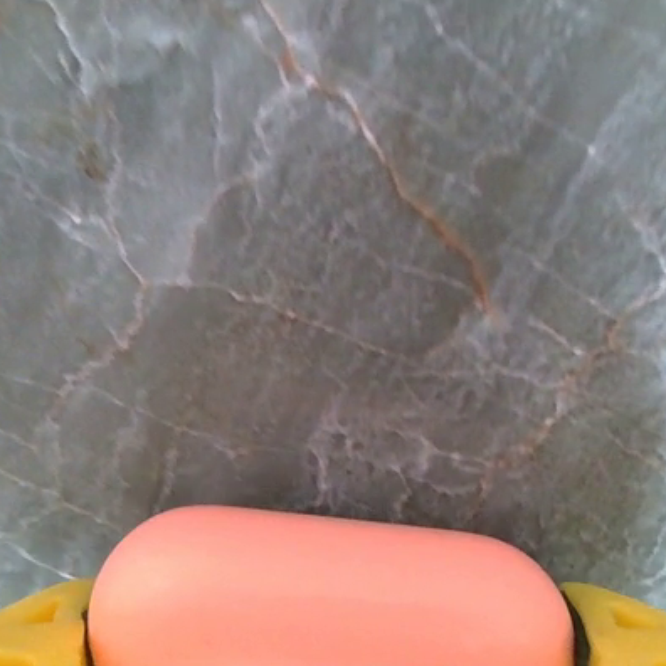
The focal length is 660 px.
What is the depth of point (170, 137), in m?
0.08
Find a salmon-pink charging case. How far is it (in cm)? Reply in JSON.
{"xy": [276, 648], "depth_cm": 6.7}
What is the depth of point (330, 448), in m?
0.09
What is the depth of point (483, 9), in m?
0.07
